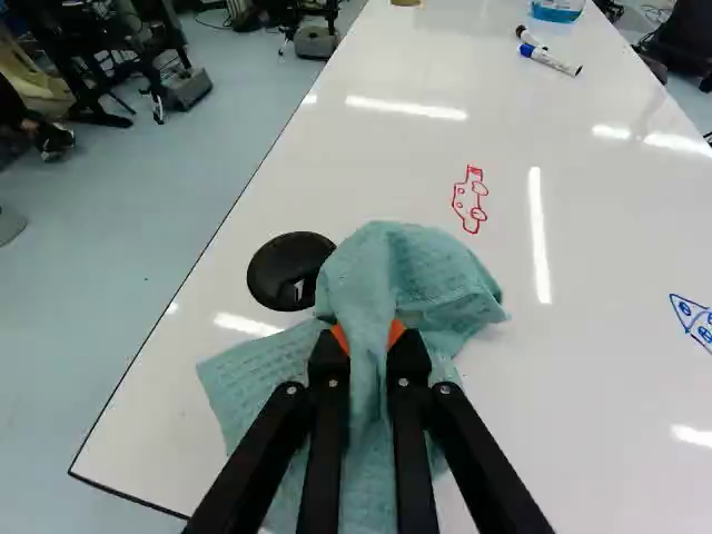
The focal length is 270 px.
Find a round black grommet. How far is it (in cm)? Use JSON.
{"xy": [287, 270], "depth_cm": 22.1}
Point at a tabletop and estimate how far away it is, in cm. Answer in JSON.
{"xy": [401, 146], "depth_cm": 34.5}
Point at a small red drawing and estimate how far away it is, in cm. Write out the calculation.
Position in the image: (470, 200)
Opposite edges: (451, 198), (482, 200)
Apparent size = sqrt((482 - 451)^2 + (200 - 198)^2) = 31 px
True size ≈ 3.5 cm
Distance = focal length * true size / apparent size = 270 * 3.5 / 31 = 30.5 cm
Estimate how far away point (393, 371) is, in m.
0.132
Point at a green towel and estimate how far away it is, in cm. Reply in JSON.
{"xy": [434, 273], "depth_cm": 19.9}
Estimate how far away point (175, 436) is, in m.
0.169
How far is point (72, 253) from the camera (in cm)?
122.1
